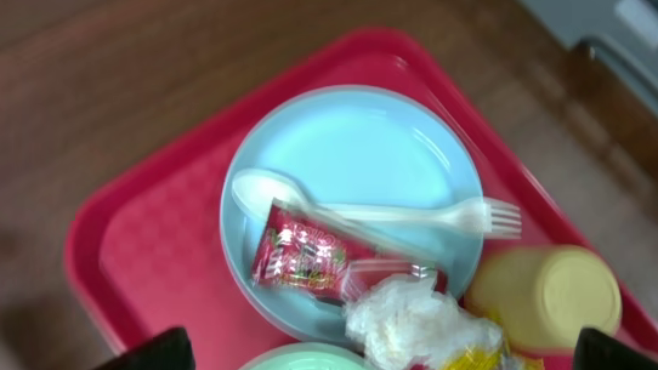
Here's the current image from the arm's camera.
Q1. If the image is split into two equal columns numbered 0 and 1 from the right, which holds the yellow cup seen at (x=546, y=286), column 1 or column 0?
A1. column 0

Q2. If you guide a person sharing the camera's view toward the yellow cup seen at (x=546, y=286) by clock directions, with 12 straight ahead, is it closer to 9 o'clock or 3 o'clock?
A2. 3 o'clock

